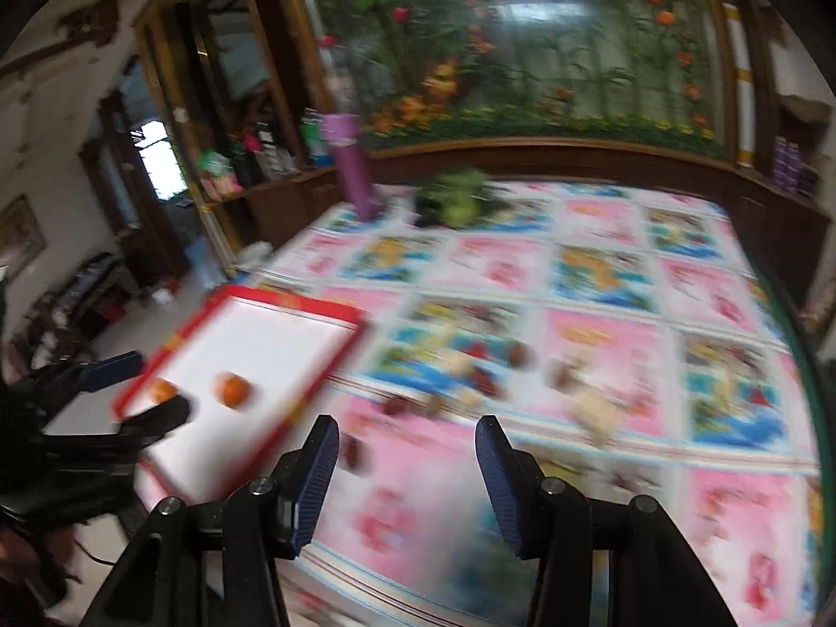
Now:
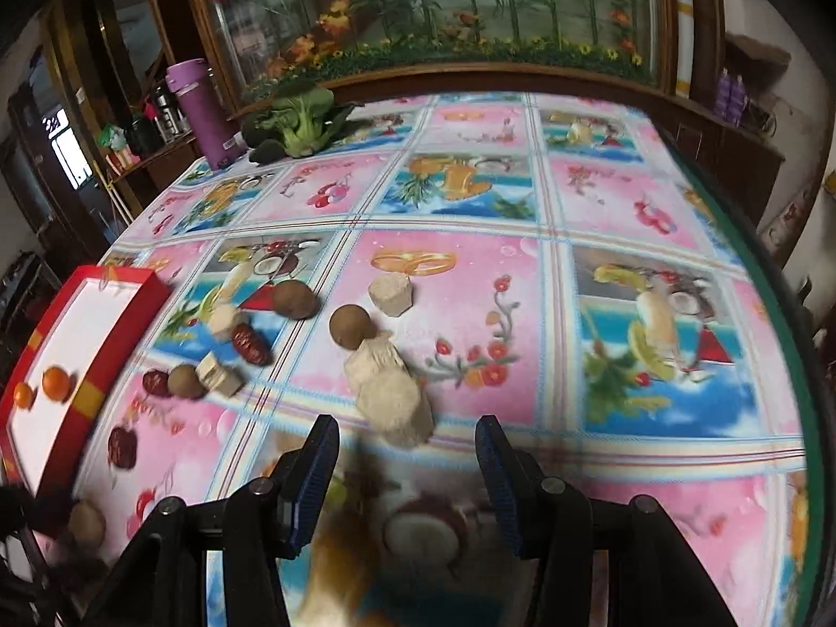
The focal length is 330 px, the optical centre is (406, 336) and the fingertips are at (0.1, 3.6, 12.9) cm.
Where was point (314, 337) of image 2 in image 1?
[535, 383]
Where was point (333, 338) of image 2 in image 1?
[550, 385]
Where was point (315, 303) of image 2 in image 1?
[529, 359]
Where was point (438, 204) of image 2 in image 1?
[593, 294]
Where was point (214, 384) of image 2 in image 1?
[459, 410]
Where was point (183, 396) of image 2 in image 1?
[422, 417]
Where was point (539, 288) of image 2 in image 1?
[663, 359]
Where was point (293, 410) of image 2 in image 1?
[537, 430]
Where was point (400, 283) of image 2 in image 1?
[584, 352]
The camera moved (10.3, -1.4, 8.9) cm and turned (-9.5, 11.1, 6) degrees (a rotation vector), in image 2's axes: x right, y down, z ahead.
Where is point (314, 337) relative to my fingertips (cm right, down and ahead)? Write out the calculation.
Match in image 1: (535, 383)
Lens distortion: too large to triangulate
Estimated depth ≈ 17.4 cm
Right of the camera ≈ -5.0 cm
Down from the camera ≈ 0.0 cm
Offset = (right, down, depth) − fingertips = (-5.0, 0.0, 17.4) − (0.1, 3.6, 12.9) = (-5.1, -3.6, 4.5) cm
Between the fingers? no
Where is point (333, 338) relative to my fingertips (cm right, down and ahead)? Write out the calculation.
Match in image 1: (550, 385)
Lens distortion: too large to triangulate
Estimated depth ≈ 16.0 cm
Right of the camera = (x − centre x) × depth / focal length = (333 − 406) × 16.0 / 330 = -3.5 cm
Down from the camera = (y − centre y) × depth / focal length = (338 − 336) × 16.0 / 330 = 0.1 cm
Offset = (right, down, depth) − fingertips = (-3.5, 0.1, 16.0) − (0.1, 3.6, 12.9) = (-3.6, -3.5, 3.1) cm
Between the fingers? no
